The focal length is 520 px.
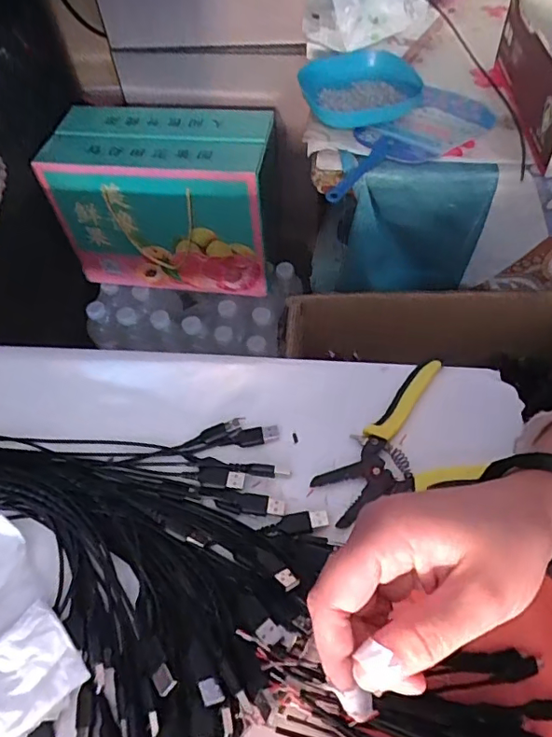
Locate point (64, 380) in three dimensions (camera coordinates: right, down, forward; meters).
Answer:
(-0.188, 0.010, 0.466)

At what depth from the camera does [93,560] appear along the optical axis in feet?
1.165

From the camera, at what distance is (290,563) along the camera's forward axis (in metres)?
0.335

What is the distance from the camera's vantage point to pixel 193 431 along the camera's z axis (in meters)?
0.437

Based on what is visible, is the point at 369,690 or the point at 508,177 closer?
the point at 369,690

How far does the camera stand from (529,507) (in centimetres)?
24.0

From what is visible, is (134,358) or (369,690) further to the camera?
(134,358)

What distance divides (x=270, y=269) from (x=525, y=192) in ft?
1.500

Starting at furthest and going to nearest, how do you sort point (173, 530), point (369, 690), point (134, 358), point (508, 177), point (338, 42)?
point (338, 42) → point (508, 177) → point (134, 358) → point (173, 530) → point (369, 690)

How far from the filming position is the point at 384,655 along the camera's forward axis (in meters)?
0.208

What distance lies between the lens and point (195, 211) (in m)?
0.753

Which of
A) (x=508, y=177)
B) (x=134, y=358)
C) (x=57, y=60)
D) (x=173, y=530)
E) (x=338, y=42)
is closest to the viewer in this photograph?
(x=173, y=530)

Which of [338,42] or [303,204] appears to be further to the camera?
[303,204]

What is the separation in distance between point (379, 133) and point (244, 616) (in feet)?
1.710

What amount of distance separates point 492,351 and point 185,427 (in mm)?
538

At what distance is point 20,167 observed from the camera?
2.393 feet

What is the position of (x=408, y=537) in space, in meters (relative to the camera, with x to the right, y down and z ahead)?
(0.056, 0.071, 0.220)

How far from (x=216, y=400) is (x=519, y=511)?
10.41 inches

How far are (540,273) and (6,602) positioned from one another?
67.7 cm

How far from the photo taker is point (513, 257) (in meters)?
0.650

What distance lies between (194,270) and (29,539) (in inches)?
21.82

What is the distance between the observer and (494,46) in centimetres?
81.9

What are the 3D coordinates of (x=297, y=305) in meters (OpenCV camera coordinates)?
(0.030, -0.087, 0.721)
